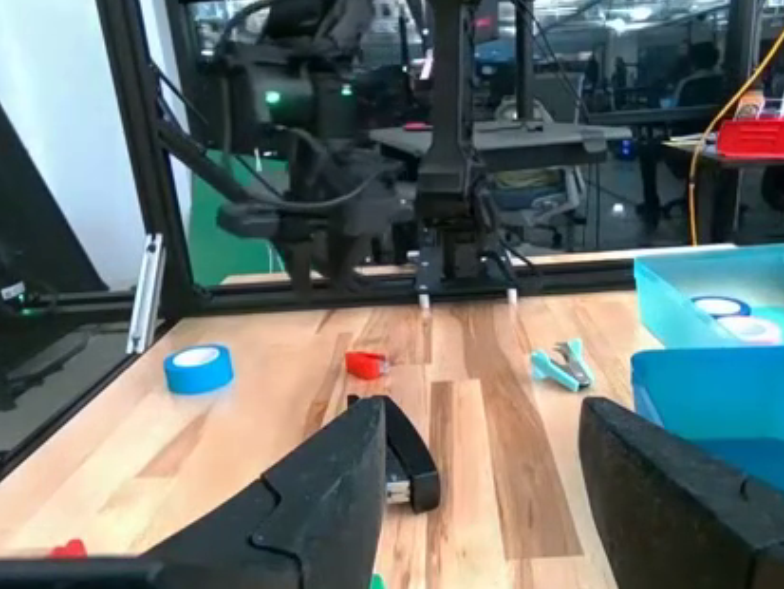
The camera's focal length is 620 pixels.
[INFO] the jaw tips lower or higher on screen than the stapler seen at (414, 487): higher
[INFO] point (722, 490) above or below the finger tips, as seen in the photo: below
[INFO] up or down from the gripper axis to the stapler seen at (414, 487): down
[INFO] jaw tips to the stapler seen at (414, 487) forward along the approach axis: 22.1 centimetres
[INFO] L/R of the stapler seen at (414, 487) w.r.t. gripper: left
